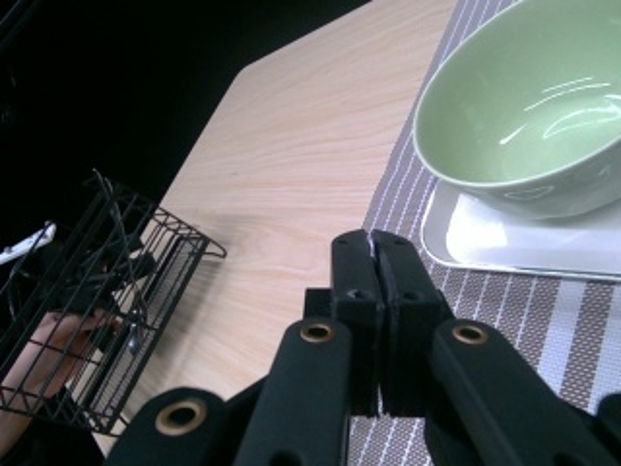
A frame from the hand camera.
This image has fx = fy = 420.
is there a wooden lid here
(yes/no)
No
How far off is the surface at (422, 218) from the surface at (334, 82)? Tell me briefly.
Taking depth into account, the surface at (334, 82) and the surface at (422, 218) are 261 mm apart.
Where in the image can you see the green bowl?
(557, 107)
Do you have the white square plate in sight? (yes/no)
Yes
